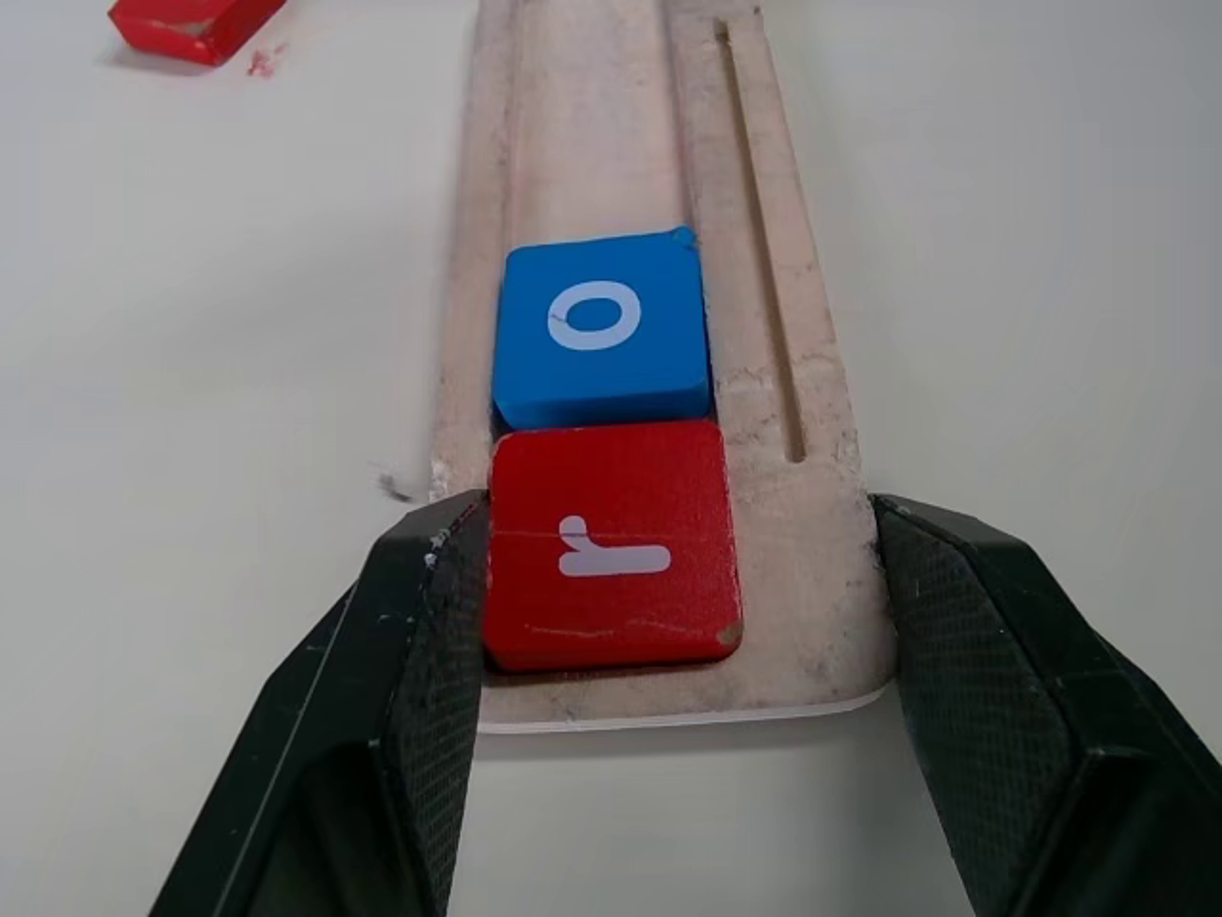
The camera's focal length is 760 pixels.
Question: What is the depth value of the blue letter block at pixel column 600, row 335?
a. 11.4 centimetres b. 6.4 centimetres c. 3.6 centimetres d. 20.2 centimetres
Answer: a.

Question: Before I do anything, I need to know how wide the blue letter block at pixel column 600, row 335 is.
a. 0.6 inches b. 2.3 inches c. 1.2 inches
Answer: c.

